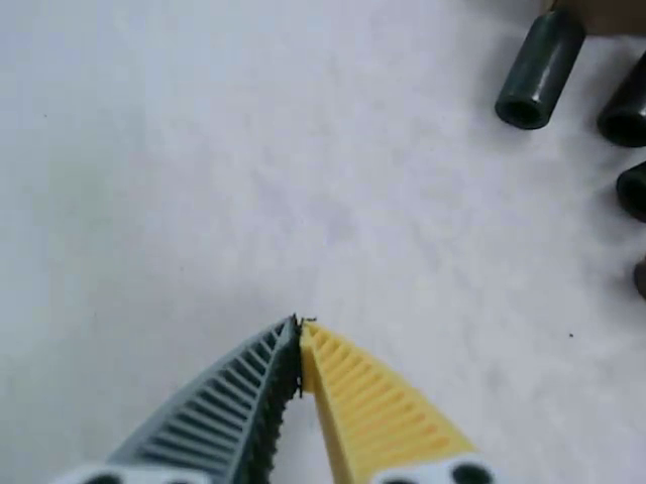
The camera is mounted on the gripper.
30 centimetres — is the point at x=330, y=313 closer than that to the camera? Yes
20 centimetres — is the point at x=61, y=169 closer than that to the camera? No
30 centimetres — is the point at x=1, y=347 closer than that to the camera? Yes
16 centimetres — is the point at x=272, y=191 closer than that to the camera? No
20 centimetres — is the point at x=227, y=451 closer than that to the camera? Yes
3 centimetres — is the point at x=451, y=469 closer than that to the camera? No
